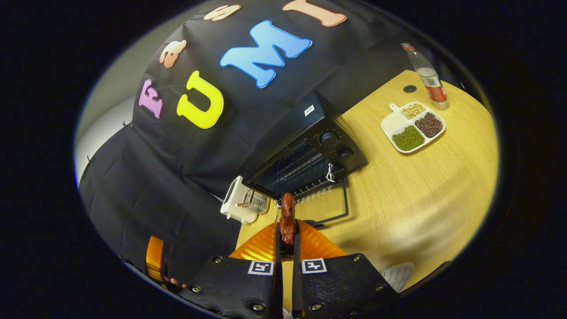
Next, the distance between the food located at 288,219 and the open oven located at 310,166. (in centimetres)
Approx. 37 cm
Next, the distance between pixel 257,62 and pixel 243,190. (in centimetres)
Approx. 64 cm
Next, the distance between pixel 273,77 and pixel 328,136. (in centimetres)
Approx. 41 cm
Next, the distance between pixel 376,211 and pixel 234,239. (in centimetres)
Approx. 129 cm
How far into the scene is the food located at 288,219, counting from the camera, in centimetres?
Approx. 12 cm
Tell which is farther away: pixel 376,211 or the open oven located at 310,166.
The open oven located at 310,166
